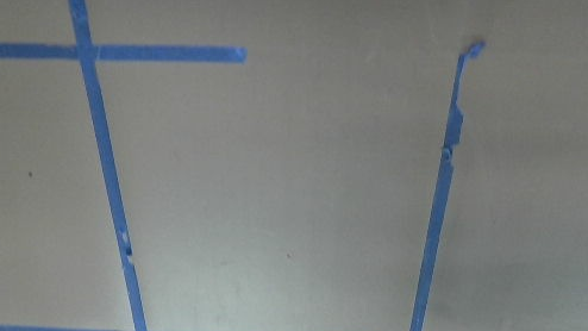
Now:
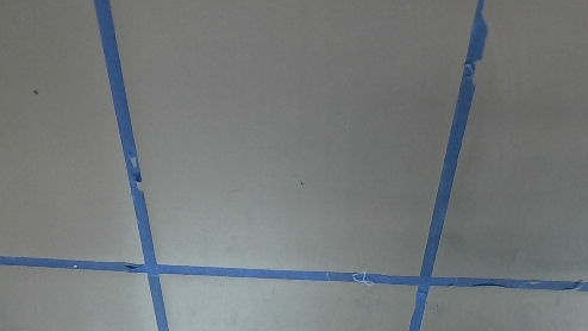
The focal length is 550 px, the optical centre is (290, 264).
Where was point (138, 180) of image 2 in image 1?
[129, 253]
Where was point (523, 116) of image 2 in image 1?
[502, 194]
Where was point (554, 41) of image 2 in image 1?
[528, 126]
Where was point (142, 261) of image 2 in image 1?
[132, 329]
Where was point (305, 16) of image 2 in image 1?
[288, 104]
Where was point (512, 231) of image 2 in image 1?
[497, 301]
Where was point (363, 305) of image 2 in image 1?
out of view
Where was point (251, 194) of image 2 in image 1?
[239, 266]
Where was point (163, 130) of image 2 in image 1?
[153, 207]
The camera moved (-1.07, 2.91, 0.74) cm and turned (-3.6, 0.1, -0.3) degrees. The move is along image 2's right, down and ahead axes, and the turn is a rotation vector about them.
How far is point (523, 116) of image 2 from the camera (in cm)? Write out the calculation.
Same point in image 1: (502, 194)
Lens distortion: small
Corrected for the turn = (502, 194) rotated by (3.6, -0.1, 0.3) degrees = (503, 160)
Shift in y = 160 - 116 = 44 px
Pixels from centre = 160 - 264 = -104 px
Depth = (focal length · move down - pixels from centre · move ahead) / shift = (550 · 2.91 - (-104) · 0.74) / 44 = (1600.5 - (-76.96)) / 44 = 1677.46 / 44 = 38.1 cm
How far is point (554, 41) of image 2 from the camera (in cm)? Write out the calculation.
Same point in image 1: (528, 126)
Lens distortion: small
Corrected for the turn = (528, 126) rotated by (3.6, -0.1, 0.3) degrees = (532, 90)
Shift in y = 90 - 41 = 49 px
Pixels from centre = 90 - 264 = -174 px
Depth = (focal length · move down - pixels from centre · move ahead) / shift = (550 · 2.91 - (-174) · 0.74) / 49 = (1600.5 - (-128.76)) / 49 = 1729.26 / 49 = 35.3 cm
